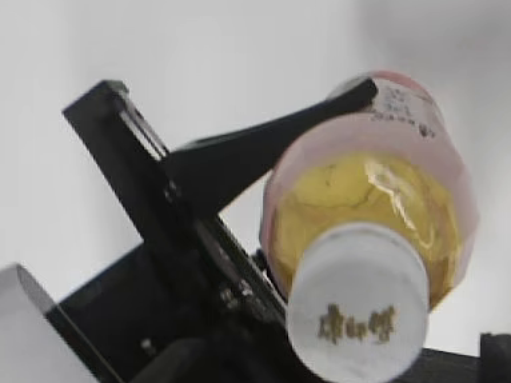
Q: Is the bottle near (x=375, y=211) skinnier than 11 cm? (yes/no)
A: Yes
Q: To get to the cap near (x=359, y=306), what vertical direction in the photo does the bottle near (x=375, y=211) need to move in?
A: Down
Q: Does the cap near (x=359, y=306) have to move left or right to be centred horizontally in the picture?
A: Left
